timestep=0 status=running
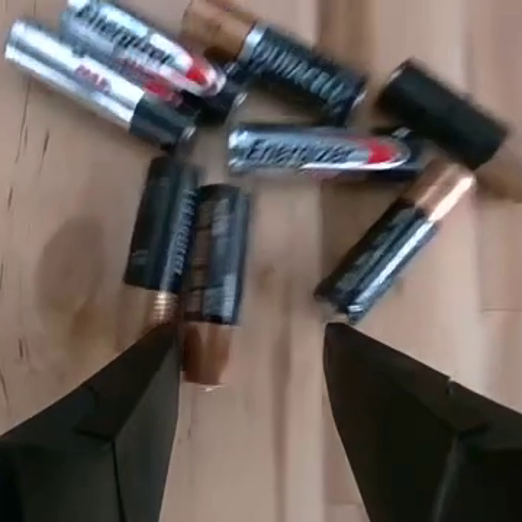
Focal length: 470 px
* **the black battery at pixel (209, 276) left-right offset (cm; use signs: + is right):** -1.2
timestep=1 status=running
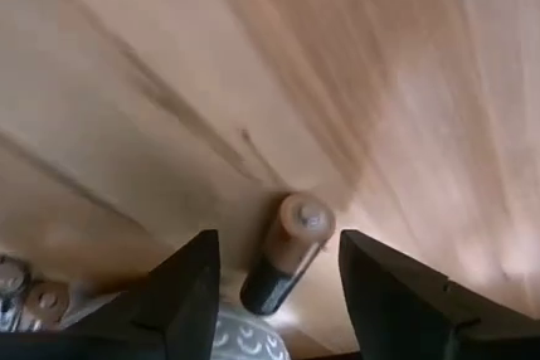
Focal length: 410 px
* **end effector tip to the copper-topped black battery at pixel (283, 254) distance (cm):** 0.4
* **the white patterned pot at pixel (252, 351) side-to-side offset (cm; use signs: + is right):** -0.9
